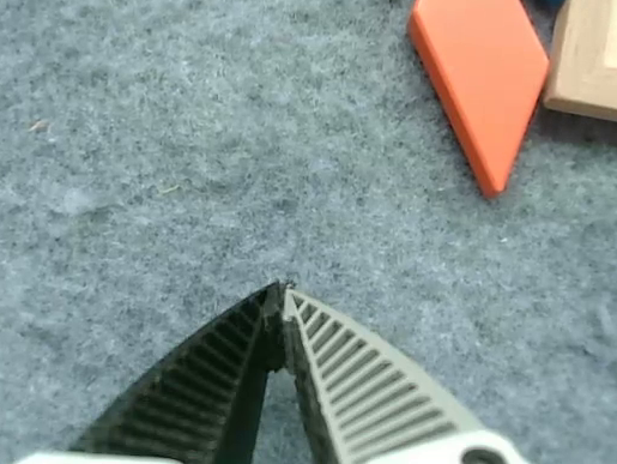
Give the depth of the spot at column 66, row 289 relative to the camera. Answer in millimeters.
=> The spot at column 66, row 289 sits about 139 mm away.
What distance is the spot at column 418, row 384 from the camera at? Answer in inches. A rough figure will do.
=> Estimated at 4 in.
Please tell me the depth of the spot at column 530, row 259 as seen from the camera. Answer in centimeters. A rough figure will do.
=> It's 13 cm away.
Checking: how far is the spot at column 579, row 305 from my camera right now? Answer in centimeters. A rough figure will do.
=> Somewhere near 13 cm.
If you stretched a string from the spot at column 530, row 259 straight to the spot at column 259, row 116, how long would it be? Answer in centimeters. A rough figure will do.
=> Straight line: 8 cm.
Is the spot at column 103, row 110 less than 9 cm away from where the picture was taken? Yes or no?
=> no
